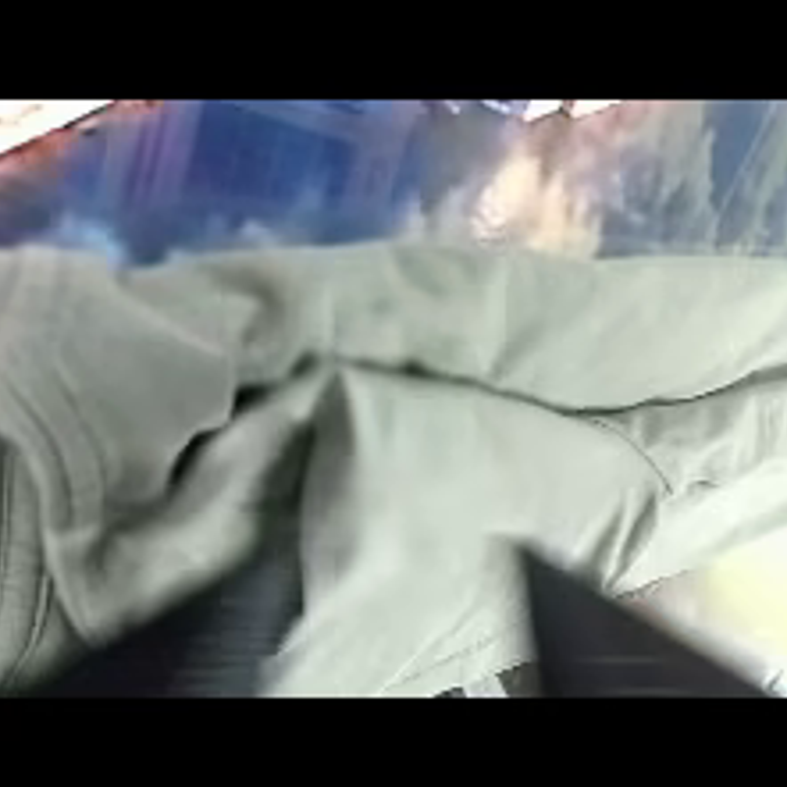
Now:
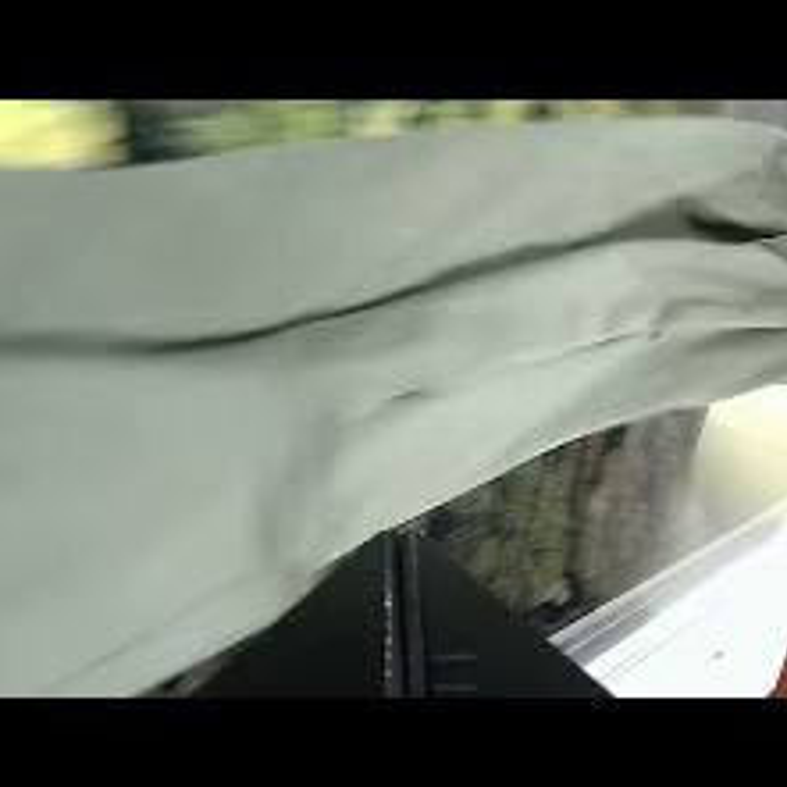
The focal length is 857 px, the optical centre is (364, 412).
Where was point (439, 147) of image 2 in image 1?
out of view
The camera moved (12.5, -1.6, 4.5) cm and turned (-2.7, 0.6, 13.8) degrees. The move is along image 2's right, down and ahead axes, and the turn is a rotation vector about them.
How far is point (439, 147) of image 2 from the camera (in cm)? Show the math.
Same point in image 1: out of view, so can't triangulate
Depth ≈ 30.9 cm
